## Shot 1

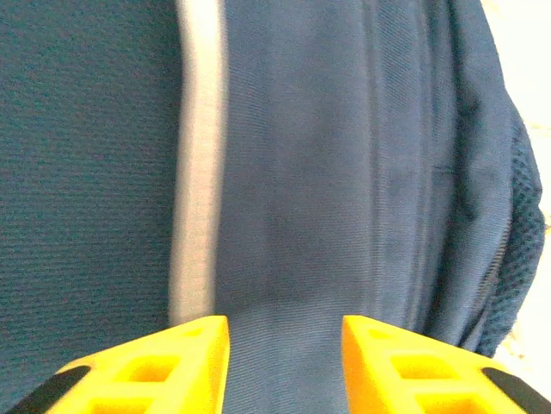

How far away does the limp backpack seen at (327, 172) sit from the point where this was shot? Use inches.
It's roughly 4.1 inches from the lens.
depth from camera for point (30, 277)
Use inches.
About 3.0 inches from the camera.
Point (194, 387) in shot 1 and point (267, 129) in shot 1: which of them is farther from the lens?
Farther: point (267, 129) in shot 1
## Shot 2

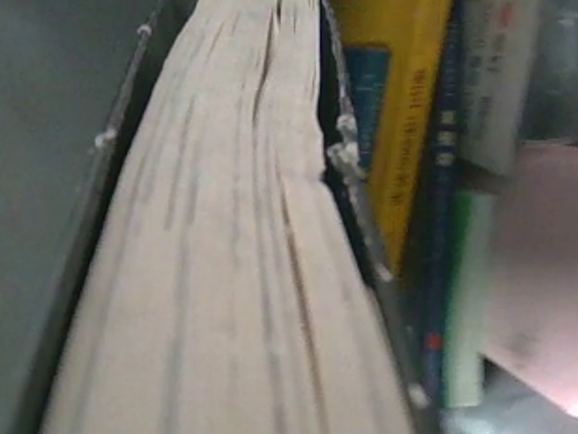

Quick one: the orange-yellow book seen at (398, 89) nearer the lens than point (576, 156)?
no
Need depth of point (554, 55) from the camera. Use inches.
12.6 inches from the camera.
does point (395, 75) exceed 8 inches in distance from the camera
yes
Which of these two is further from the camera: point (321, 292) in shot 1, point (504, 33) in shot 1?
It would be point (504, 33) in shot 1.
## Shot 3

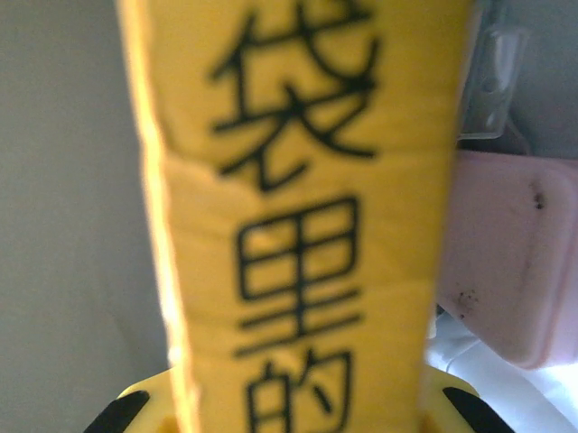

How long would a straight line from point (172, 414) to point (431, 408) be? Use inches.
About 1.7 inches apart.
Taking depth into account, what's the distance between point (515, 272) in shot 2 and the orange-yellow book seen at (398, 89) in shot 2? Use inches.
It comes to 4.0 inches.
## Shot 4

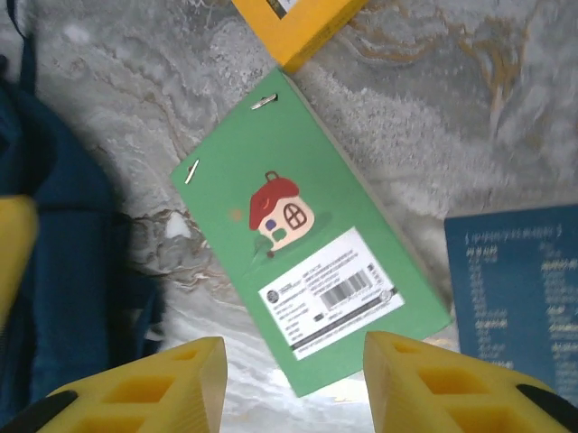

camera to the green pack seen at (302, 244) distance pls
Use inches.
6.9 inches from the camera.
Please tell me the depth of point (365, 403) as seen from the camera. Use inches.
7.1 inches.
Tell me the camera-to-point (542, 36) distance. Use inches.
That's 5.6 inches.
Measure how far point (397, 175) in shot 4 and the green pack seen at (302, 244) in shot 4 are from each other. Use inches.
About 2.2 inches, straight-line.
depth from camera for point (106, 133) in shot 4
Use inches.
About 10.3 inches from the camera.
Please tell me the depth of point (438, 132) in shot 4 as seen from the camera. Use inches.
Estimated at 6.3 inches.
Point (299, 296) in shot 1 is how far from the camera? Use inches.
Point (299, 296) in shot 1 sits about 4.0 inches away.
